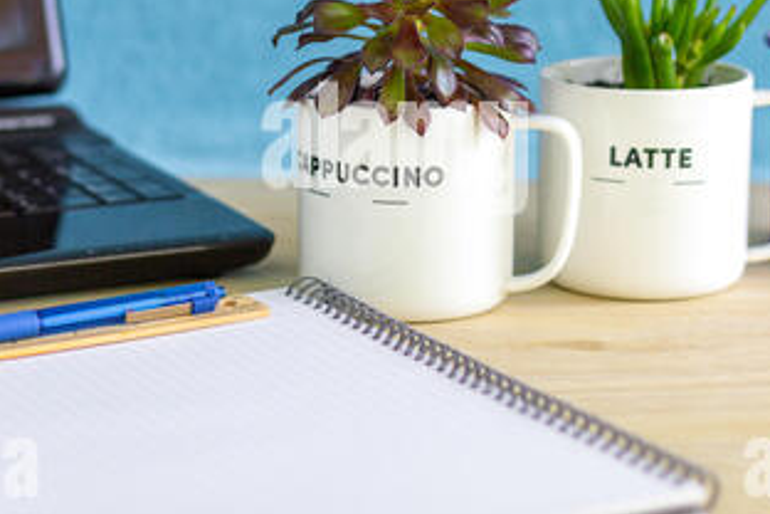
From this photo, how wide is the white ceramic mug at pixel 420,208? Measure in cm. Answer in a sentence.
Answer: The white ceramic mug at pixel 420,208 is approximately 11.7 centimetres in width.
How wide does the hand have to open to take the notebook spiral binding? Measure in cm. Answer in a sentence.
Answer: The estimated width of the notebook spiral binding is 1.0 centimetres.
Quick check: width of the pen clip? Measure in cm. Answer in a sentence.
Answer: From the image, the width of the pen clip is estimated at 0.5 centimetres.
Roughly how long would you say the pen clip is? Measure in cm. Tell me briefly.
Answer: Tip to tip, the pen clip measures about 3.9 centimetres.
how far between the blue pen at pixel 65,317 and the potted succulent at pixel 415,119
Measure in cm. Answer in a sentence.
Answer: The Euclidean distance from the blue pen at pixel 65,317 to the potted succulent at pixel 415,119 measures 16.5 centimetres.
